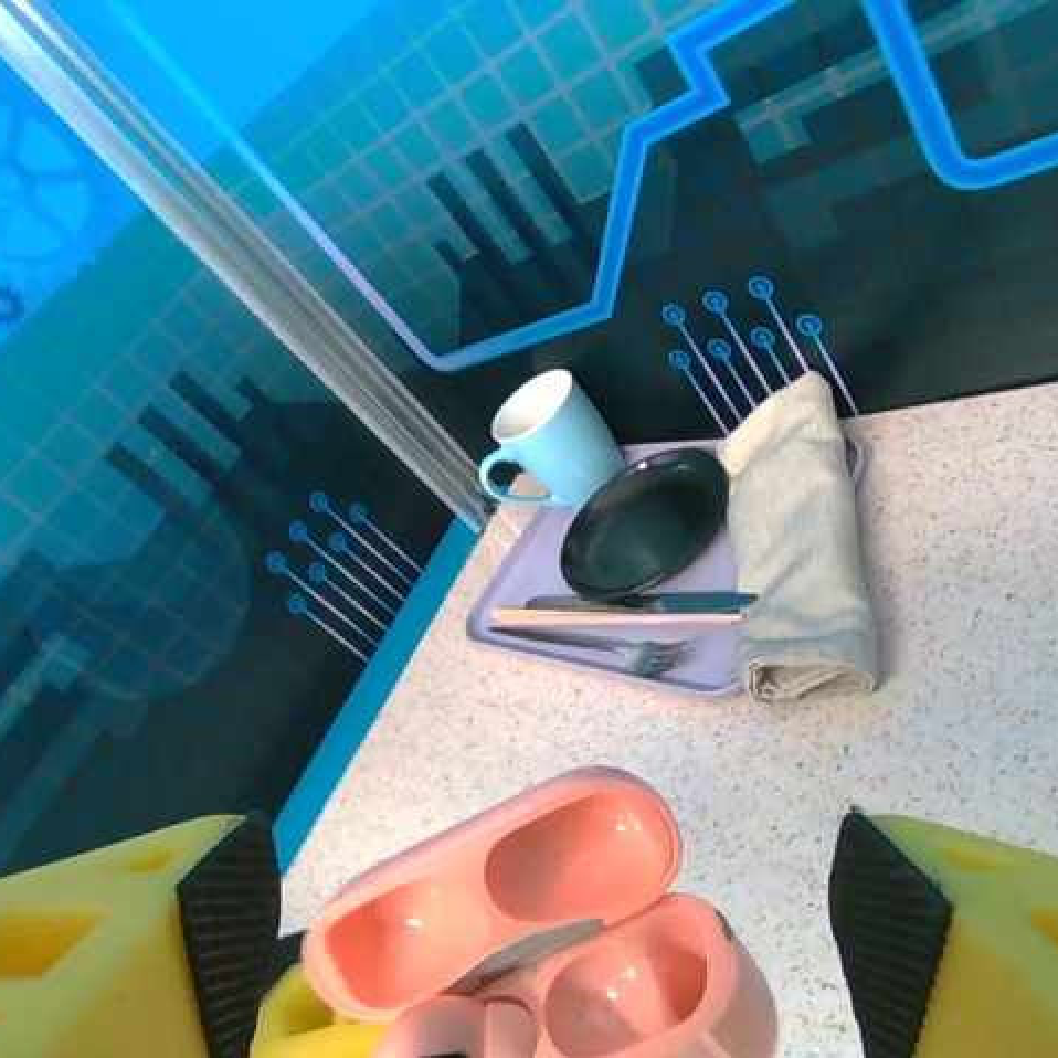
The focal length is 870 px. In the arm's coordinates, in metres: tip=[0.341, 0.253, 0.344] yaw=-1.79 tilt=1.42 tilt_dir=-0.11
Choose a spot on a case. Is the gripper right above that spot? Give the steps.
Case: pixel (537, 917)
Where the gripper would land: (723, 996)
Gap right in the image ≈ -0.022 m
Gap up in the image ≈ 0.015 m
Image right, in the arm's axes = (cos(yaw), sin(yaw)) = (cos(-1.79), sin(-1.79)) = (-0.217, -0.976)
Image up, in the arm's axes = (-sin(yaw), cos(yaw)) = (0.976, -0.217)
Move = gap right · image right + gap up · image up = -0.022 · (-0.217, -0.976) + 0.015 · (0.976, -0.217) = (0.019, 0.018) m
Goal = tip + move = (0.341, 0.253) + (0.019, 0.018) = (0.360, 0.271) m
Length of the move = √(0.019² + 0.018²) = 0.026 m
Lined up (within 0.02 m)? 0.026 ≥ 0.02, so no
